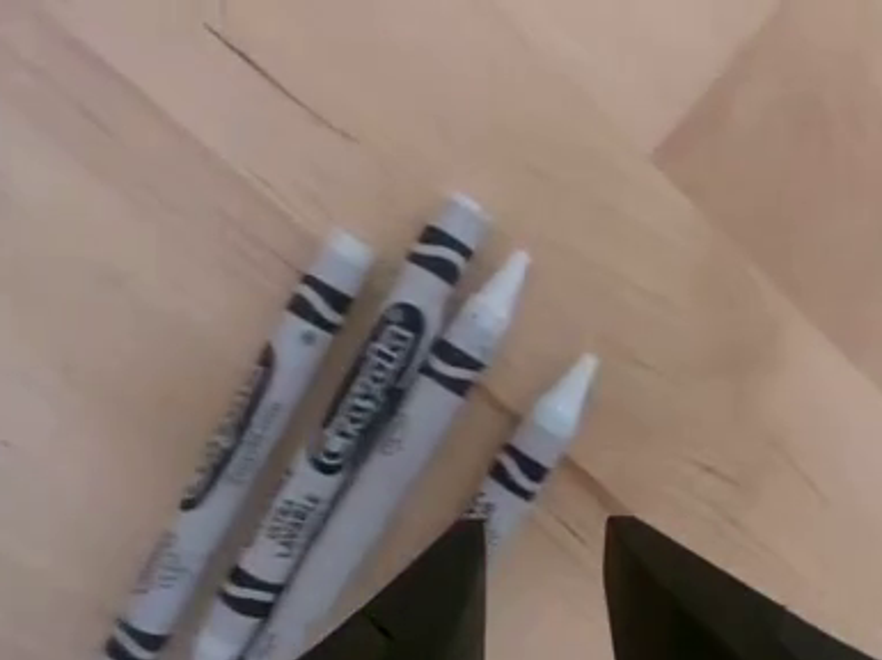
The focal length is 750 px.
### sideways move needed to align with the silvery grey crayon at (530, 454)?
In the left-right direction, the silvery grey crayon at (530, 454) is displaced from the claw by 0.3 cm to the left.

### sideways move needed to align with the silvery-white crayon at (328, 287)?
In the left-right direction, the silvery-white crayon at (328, 287) is displaced from the claw by 3.5 cm to the left.

### sideways move needed to align with the silvery white crayon at (466, 347)?
In the left-right direction, the silvery white crayon at (466, 347) is displaced from the claw by 1.4 cm to the left.

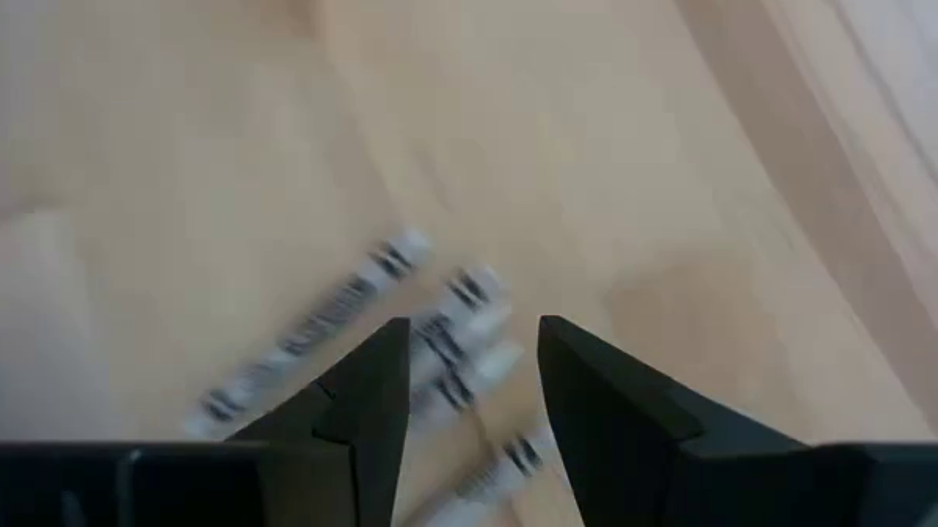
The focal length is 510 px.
### sideways move needed to align with the silvery-white crayon at (465, 383)?
In the left-right direction, the silvery-white crayon at (465, 383) is displaced from the claw by 0.2 cm to the left.

### sideways move needed to align with the silvery white crayon at (399, 253)?
In the left-right direction, the silvery white crayon at (399, 253) is displaced from the claw by 2.1 cm to the left.

